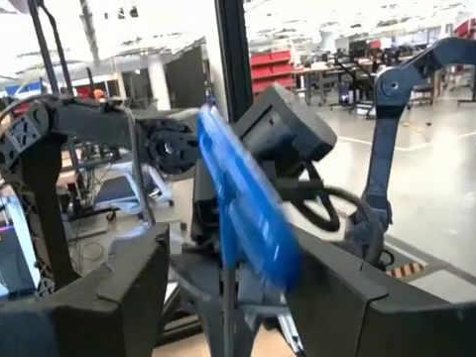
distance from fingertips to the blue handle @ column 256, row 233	0.026 metres.
